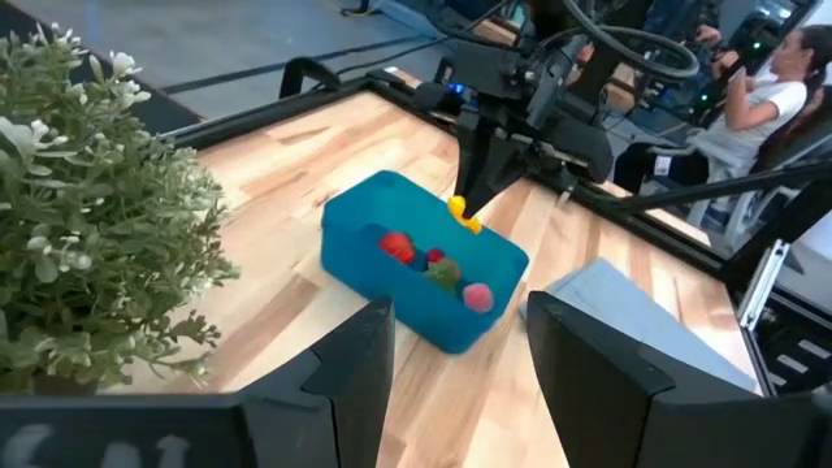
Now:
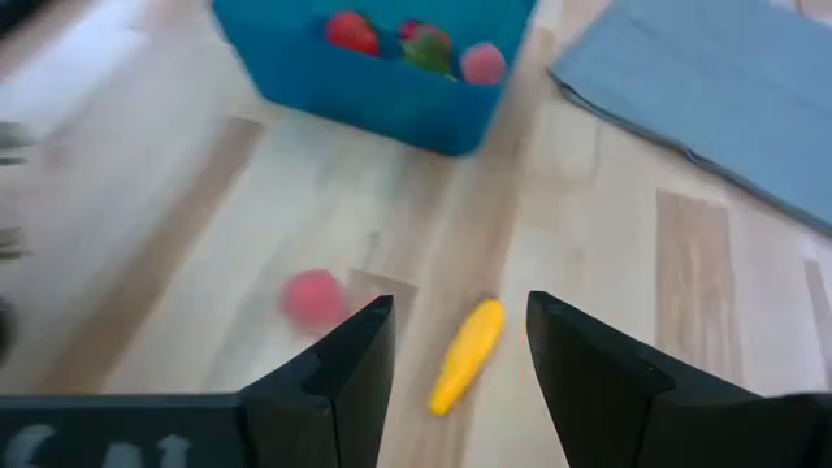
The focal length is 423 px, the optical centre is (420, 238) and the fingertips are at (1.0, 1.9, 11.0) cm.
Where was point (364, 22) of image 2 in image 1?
[408, 243]
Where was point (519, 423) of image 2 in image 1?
out of view
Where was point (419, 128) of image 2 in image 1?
[429, 327]
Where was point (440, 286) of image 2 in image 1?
[421, 447]
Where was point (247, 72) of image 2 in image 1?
[322, 249]
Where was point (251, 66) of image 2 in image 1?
[328, 248]
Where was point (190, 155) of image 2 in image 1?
[262, 292]
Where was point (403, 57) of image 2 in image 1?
[428, 274]
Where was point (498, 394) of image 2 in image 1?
out of view
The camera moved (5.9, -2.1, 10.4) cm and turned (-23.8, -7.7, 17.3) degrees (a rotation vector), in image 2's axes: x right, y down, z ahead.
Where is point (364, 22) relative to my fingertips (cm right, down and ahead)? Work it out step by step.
Same point in image 1: (408, 243)
Lens distortion: small
With the camera's turn undone = (408, 243) rotated by (23.8, 7.7, -17.3) degrees = (440, 54)
Parallax in x = 440 - 364 = 76 px
Pixels from centre = 440 - 420 = 20 px
Depth = (focal length * move right - pixels from centre * move ahead) / parallax = (423 * 5.9 - 20 * 10.4) / 76 = (2495.7 - 208) / 76 = 2287.7 / 76 = 30.1 cm
Right of the camera = (x - centre x) * depth / focal length = (364 - 420) * 30.1 / 423 = -4.0 cm
Down from the camera = (y - centre y) * depth / focal length = (22 - 238) * 30.1 / 423 = -15.4 cm
Offset = (right, down, depth) - fingertips = (-4.0, -15.4, 30.1) - (1.0, 1.9, 11.0) = (-5.0, -17.3, 19.1) cm
Would closing now pinch that exact spot? no
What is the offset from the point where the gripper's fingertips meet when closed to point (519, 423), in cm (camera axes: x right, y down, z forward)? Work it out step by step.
Same point in image 1: out of view, so can't triangulate
Estimated depth: about 20.4 cm
Right of the camera = (x - centre x) * depth / focal length = (519 - 420) * 20.4 / 423 = 4.8 cm
Down from the camera = (y - centre y) * depth / focal length = (423 - 238) * 20.4 / 423 = 8.9 cm
Offset = (right, down, depth) - fingertips = (4.8, 8.9, 20.4) - (1.0, 1.9, 11.0) = (3.8, 7.0, 9.4) cm
Would closing now pinch that exact spot? no
